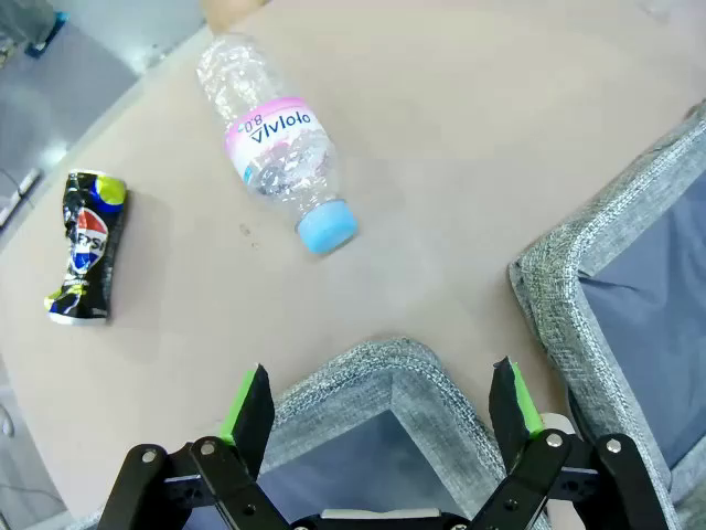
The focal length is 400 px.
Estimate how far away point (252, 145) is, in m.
0.21
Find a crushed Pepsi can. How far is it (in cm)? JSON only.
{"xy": [94, 195], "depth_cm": 24.1}
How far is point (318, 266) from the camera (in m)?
0.25
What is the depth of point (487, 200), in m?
0.24
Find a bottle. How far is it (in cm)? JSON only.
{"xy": [280, 149], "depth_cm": 21.2}
